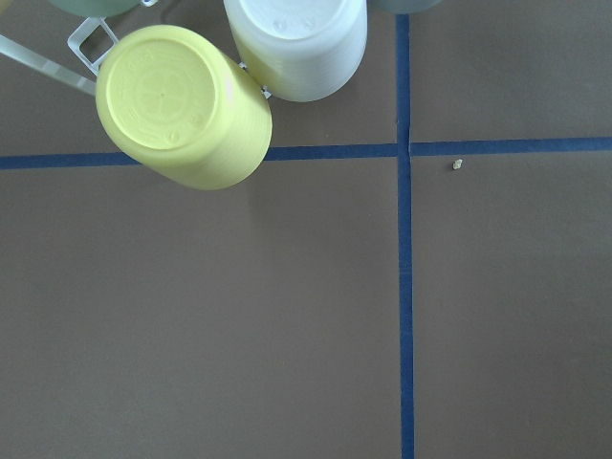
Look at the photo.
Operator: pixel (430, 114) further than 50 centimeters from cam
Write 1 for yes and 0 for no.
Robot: 0
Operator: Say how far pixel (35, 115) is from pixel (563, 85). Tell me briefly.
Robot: It's about 39.2 centimeters.
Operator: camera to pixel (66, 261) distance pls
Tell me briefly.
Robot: Close to 34.3 centimeters.
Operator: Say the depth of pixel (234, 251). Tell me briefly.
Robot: I'd estimate 33.9 centimeters.
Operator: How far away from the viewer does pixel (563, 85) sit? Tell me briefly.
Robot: Close to 32.2 centimeters.
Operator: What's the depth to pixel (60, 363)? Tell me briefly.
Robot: The camera is 34.9 centimeters from pixel (60, 363).
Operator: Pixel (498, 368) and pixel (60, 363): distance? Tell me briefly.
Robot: I get 34.0 centimeters.
